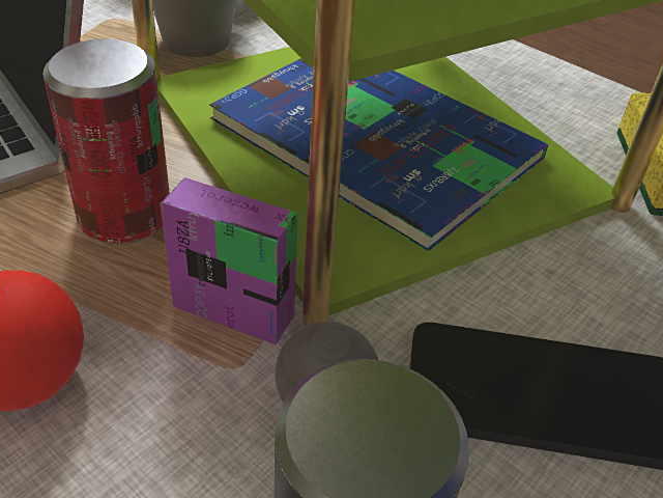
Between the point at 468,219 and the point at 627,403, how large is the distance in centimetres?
16.4

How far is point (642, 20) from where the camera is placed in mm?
2300

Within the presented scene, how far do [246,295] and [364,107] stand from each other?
0.769 ft

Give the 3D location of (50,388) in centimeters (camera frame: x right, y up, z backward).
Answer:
(-14.7, -7.3, -38.8)

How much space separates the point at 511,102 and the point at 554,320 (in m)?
0.254

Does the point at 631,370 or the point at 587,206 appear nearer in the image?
the point at 631,370

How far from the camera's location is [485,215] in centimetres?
53.8

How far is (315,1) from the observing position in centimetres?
39.7

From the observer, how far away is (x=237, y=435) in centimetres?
40.7

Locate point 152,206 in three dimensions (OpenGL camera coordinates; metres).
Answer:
(-0.119, 0.028, -0.498)

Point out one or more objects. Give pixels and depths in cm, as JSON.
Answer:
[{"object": "can", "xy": [110, 137], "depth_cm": 44.6}, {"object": "book", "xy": [390, 146], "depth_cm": 56.9}, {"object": "phone", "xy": [560, 395], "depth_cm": 43.0}]

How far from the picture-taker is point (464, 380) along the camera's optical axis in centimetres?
43.4

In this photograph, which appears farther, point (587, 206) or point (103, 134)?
point (587, 206)

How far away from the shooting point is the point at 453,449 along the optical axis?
11.13 inches

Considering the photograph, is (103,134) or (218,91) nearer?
(103,134)

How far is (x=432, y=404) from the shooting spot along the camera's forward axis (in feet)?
0.974

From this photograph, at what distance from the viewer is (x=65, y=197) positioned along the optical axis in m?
0.542

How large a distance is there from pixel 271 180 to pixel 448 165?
0.424 ft
